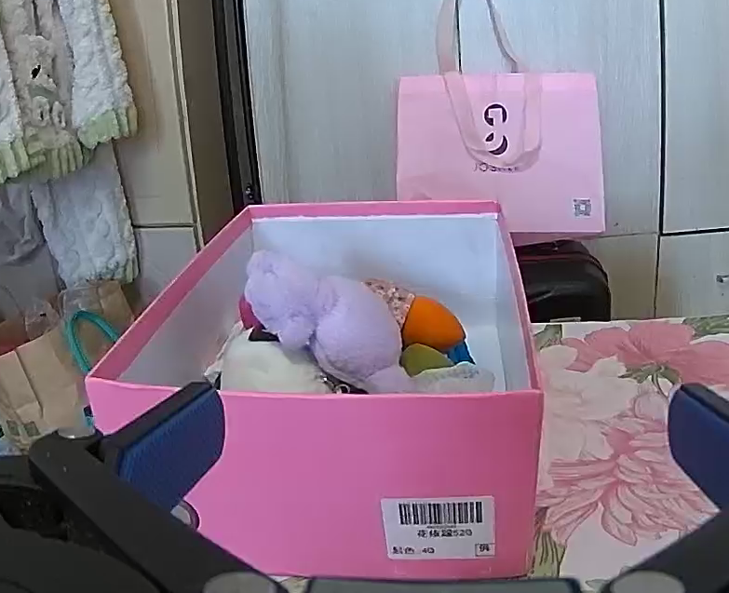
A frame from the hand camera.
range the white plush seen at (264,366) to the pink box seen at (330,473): 11.0 centimeters
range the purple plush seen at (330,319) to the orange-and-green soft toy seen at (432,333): 10.4 centimeters
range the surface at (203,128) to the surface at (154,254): 27.2 centimeters
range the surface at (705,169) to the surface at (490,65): 43.6 centimeters
